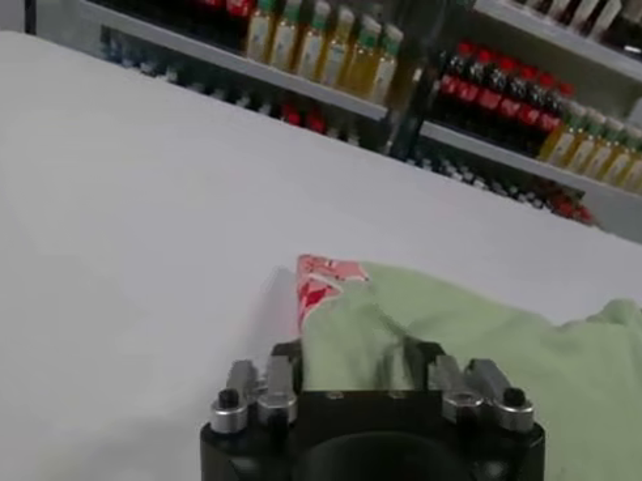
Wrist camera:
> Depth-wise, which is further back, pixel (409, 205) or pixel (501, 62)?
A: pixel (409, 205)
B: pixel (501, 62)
B
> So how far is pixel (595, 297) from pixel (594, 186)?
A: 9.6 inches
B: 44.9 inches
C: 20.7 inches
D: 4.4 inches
B
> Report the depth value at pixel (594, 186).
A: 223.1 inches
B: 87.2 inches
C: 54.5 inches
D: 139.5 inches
C
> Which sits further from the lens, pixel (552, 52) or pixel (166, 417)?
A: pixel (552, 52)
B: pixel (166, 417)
A
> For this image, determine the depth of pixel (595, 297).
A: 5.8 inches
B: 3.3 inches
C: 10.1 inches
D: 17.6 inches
D
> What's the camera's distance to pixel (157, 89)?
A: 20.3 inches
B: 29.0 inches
A
